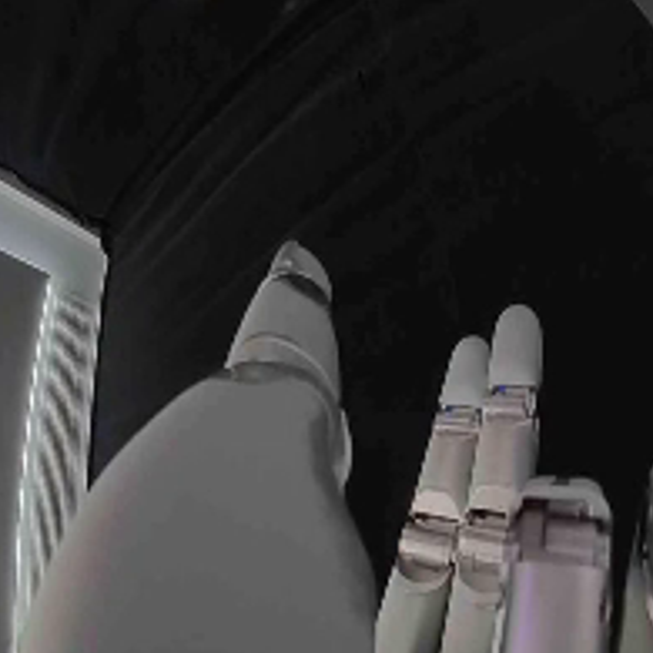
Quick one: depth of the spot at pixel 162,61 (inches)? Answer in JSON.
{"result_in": 46.6}
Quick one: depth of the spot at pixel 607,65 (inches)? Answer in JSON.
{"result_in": 23.2}
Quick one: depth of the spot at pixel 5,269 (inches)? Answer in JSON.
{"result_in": 51.7}
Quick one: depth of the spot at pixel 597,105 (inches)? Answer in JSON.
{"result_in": 23.1}
